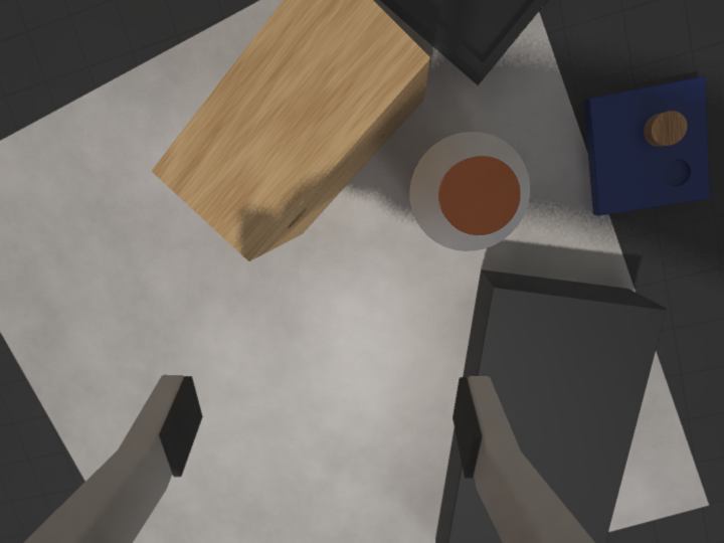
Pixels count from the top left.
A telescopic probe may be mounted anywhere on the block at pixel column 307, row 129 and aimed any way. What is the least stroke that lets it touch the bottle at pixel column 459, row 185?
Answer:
24 mm
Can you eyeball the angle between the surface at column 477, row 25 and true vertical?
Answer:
90 degrees
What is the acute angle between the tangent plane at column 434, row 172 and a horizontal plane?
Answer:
59 degrees
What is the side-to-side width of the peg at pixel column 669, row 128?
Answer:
18 mm
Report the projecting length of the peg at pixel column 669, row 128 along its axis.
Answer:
9 mm
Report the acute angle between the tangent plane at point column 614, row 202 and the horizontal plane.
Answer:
0 degrees
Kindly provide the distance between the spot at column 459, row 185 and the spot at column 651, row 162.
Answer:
161 mm
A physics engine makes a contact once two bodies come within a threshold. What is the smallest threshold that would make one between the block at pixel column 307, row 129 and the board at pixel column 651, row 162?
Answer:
93 mm
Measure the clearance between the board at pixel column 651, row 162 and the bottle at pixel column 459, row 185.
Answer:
54 mm
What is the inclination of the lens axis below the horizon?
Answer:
77 degrees
